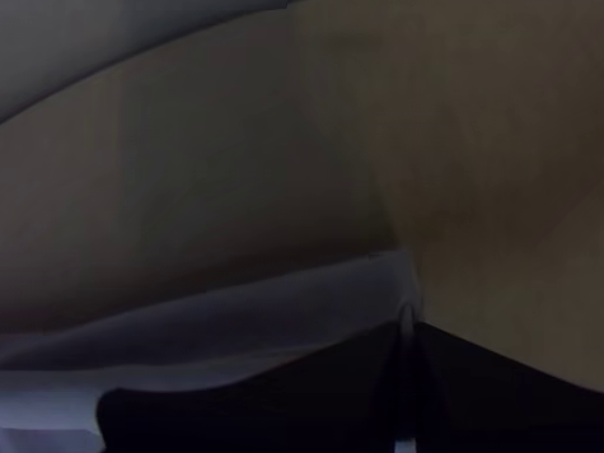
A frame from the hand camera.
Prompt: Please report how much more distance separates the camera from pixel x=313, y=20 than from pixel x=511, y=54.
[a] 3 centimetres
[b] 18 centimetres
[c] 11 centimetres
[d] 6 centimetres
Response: a

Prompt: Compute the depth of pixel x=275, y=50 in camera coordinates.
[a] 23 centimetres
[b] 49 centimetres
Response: a

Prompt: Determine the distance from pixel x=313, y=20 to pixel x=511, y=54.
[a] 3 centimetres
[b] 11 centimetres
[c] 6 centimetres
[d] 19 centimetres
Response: b

